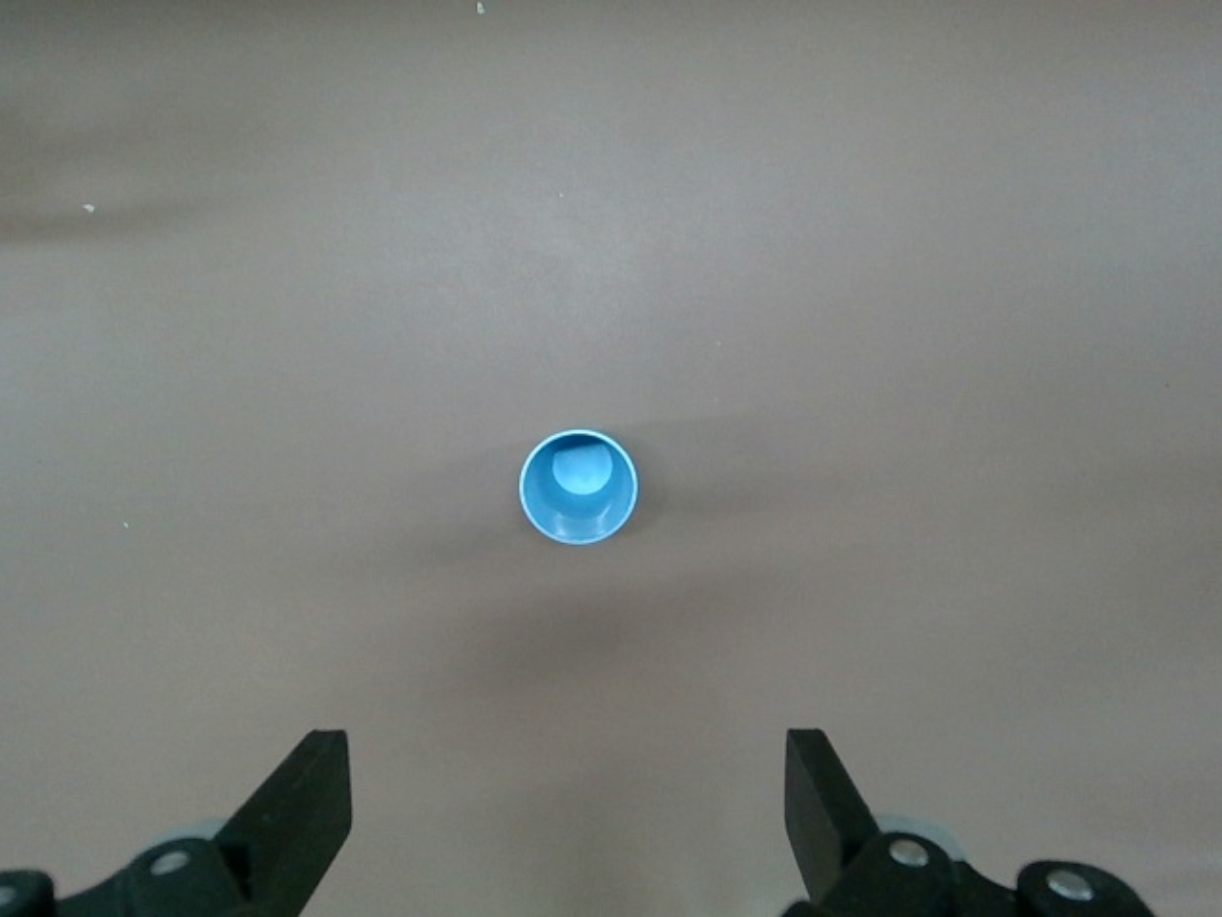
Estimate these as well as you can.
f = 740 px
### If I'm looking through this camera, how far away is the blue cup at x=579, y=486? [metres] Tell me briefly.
The distance from the camera to the blue cup at x=579, y=486 is 0.583 metres.

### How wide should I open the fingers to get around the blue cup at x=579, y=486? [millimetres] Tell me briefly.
A gripper closing on the blue cup at x=579, y=486 needs an opening of about 87 millimetres.

